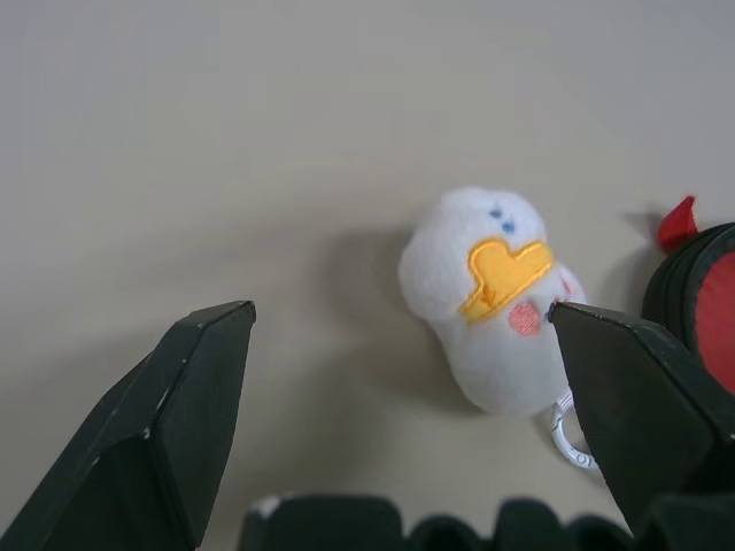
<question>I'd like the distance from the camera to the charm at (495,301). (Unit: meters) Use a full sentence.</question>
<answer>The estimated depth of the charm at (495,301) from the camera is 0.128 m.</answer>
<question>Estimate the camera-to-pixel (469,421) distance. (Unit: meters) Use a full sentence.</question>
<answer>The distance between the lens and pixel (469,421) is 0.142 m.</answer>
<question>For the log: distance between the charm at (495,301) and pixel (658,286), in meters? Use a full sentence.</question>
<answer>Between the charm at (495,301) and pixel (658,286), the distance is 0.089 m.</answer>
